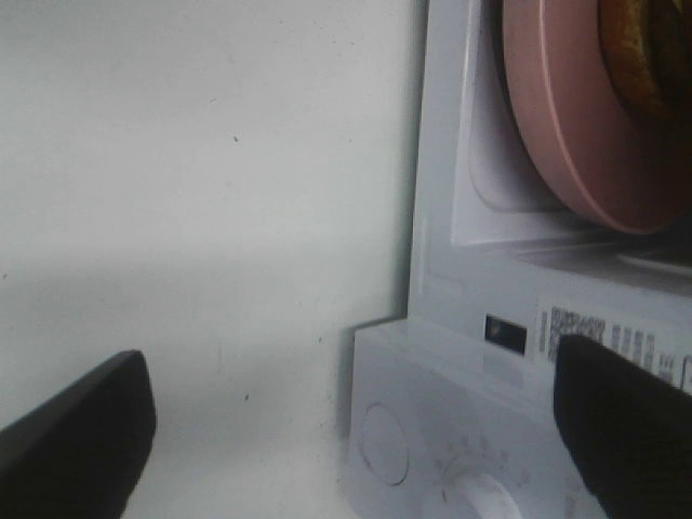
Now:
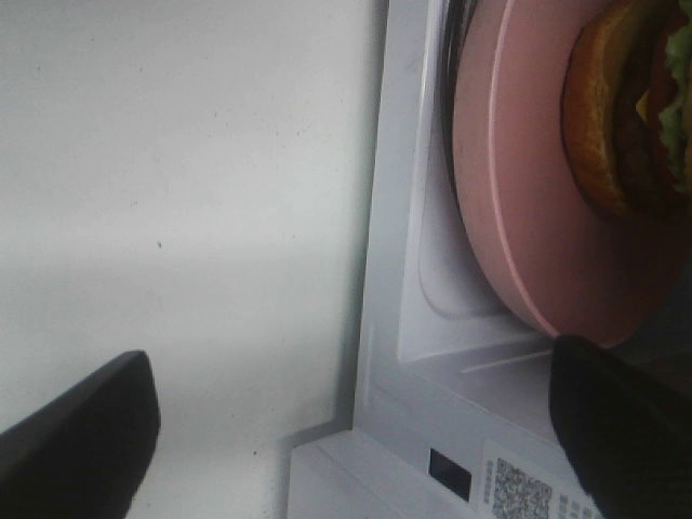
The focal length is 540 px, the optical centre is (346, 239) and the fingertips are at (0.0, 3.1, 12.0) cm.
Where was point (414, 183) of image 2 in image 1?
[465, 77]
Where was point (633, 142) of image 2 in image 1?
[669, 34]
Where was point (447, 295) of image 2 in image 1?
[495, 190]
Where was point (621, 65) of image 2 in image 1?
out of view
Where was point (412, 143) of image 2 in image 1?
[462, 40]
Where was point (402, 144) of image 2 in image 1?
[453, 43]
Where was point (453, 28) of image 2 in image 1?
out of view
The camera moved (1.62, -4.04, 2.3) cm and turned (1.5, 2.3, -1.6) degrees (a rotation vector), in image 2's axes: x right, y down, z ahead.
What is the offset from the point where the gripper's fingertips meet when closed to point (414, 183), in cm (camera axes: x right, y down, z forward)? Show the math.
Same point in image 1: (465, 77)
Lens distortion: small
With the camera's turn undone = (465, 77) rotated by (-1.5, -2.3, 1.6) degrees = (446, 97)
Parallax in y = 97 - 183 = -86 px
Pixels from centre = 97 - 239 = -142 px
Depth = (focal length * move down - pixels from centre * move ahead) / parallax = (540 * (-4.04) - (-142) * 2.3) / (-86) = (-2181.6 - (-326.6)) / (-86) = -1855 / (-86) = 21.6 cm
Right of the camera = (x - centre x) * depth / focal length = (414 - 346) * 21.6 / 540 = 2.7 cm
Down from the camera = (y - centre y) * depth / focal length = (183 - 239) * 21.6 / 540 = -2.2 cm
From the fingertips = (right, down, depth) - fingertips = (2.7, -2.2, 21.6) - (0.0, 3.1, 12.0) = (2.7, -5.3, 9.6) cm
Between the fingers? no
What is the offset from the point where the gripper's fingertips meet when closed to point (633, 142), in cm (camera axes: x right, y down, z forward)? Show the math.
Same point in image 1: (669, 34)
Lens distortion: small
With the camera's turn undone = (669, 34) rotated by (-1.5, -2.3, 1.6) degrees = (643, 63)
Parallax in y = 63 - 142 = -79 px
Pixels from centre = 63 - 239 = -176 px
Depth = (focal length * move down - pixels from centre * move ahead) / parallax = (540 * (-4.04) - (-176) * 2.3) / (-79) = (-2181.6 - (-404.8)) / (-79) = -1776.8 / (-79) = 22.5 cm
Right of the camera ~ 11.8 cm
Down from the camera ~ -4.0 cm
From the fingertips = (right, down, depth) - fingertips = (11.8, -4.0, 22.5) - (0.0, 3.1, 12.0) = (11.8, -7.1, 10.5) cm
Between the fingers? no
